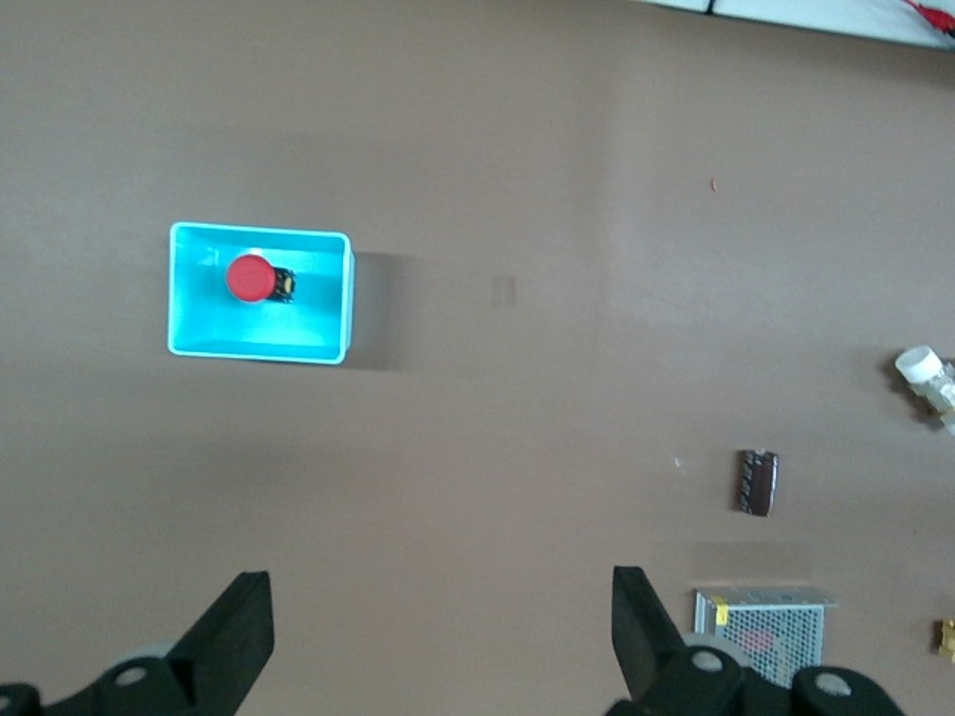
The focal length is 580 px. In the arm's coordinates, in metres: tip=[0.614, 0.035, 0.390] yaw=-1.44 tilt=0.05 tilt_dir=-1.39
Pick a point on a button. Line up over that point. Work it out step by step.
Button: pixel (251, 279)
Spot straight below the gripper: (453, 393)
Gap right in the picture ≈ -0.160 m
Gap up in the picture ≈ 0.108 m
Picture right, in the arm's axes = (cos(yaw), sin(yaw)) = (cos(-1.44), sin(-1.44)) = (0.130, -0.991)
Picture up, in the arm's axes = (-sin(yaw), cos(yaw)) = (0.991, 0.130)
Move = gap right × picture right + gap up × picture up = -0.160 × (0.130, -0.991) + 0.108 × (0.991, 0.130) = (0.086, 0.173) m
Target = tip + move = (0.614, 0.035) + (0.086, 0.173) = (0.700, 0.208) m
Length of the move = √(0.086² + 0.173²) = 0.193 m
Already lined up (within 0.02 m)? 0.193 ≥ 0.02, so no
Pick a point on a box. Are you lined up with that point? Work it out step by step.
Box: pixel (190, 308)
Spot straight below the gripper: (453, 393)
Gap right in the picture ≈ -0.224 m
Gap up in the picture ≈ 0.087 m
Picture right, in the arm's axes = (cos(yaw), sin(yaw)) = (cos(-1.44), sin(-1.44)) = (0.130, -0.991)
Picture up, in the arm's axes = (-sin(yaw), cos(yaw)) = (0.991, 0.130)
Move = gap right × picture right + gap up × picture up = -0.224 × (0.130, -0.991) + 0.087 × (0.991, 0.130) = (0.057, 0.233) m
Target = tip + move = (0.614, 0.035) + (0.057, 0.233) = (0.671, 0.268) m
Length of the move = √(0.057² + 0.233²) = 0.240 m
Lined up (within 0.02 m)? 0.240 ≥ 0.02, so no
